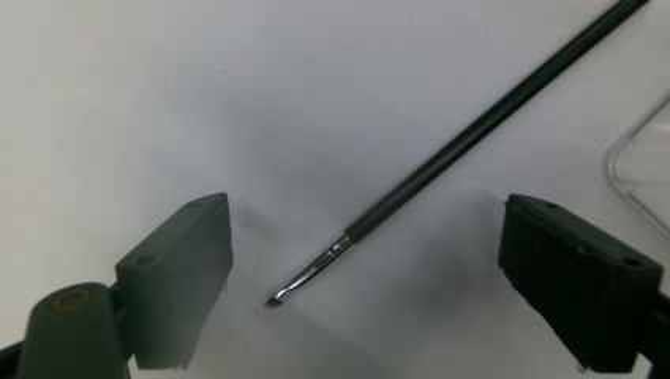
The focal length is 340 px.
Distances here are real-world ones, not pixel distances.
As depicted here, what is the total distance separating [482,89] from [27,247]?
0.16 meters

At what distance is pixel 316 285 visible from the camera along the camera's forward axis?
0.371 feet

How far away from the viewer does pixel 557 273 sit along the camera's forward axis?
70 mm

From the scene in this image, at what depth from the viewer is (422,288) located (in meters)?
0.11

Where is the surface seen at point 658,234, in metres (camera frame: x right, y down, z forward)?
(0.099, 0.014, 0.104)

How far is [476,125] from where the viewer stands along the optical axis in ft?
0.34

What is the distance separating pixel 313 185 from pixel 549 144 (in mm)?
73

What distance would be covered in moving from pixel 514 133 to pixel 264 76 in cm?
7.9

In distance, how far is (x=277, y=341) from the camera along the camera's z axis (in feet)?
0.38

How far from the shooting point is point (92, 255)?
0.12 meters

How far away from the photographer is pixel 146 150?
0.11 metres

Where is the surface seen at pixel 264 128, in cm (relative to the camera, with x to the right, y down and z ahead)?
(-2.2, -1.9, 10.9)

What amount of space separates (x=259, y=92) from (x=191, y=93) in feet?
0.07

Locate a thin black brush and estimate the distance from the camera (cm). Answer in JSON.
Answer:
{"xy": [443, 161], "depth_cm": 10.5}

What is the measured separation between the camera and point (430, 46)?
0.340 ft

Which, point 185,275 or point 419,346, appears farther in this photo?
point 419,346

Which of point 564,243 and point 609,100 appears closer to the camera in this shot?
point 564,243
